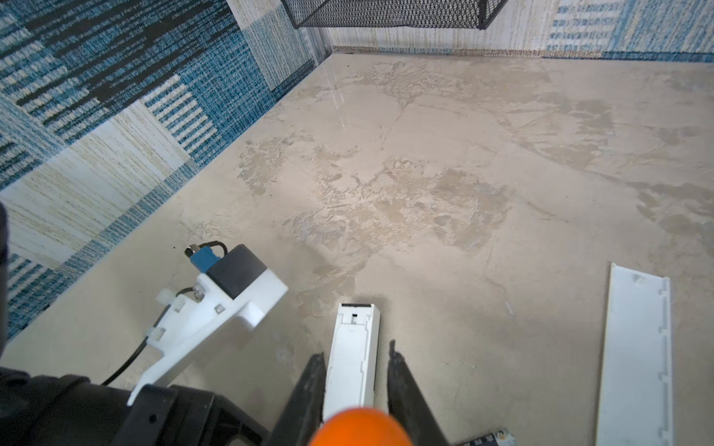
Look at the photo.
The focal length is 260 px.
distance from pixel (548, 358) to pixel (69, 206) (m):
0.596
the long white cover at (635, 355) camera range (m):
0.158
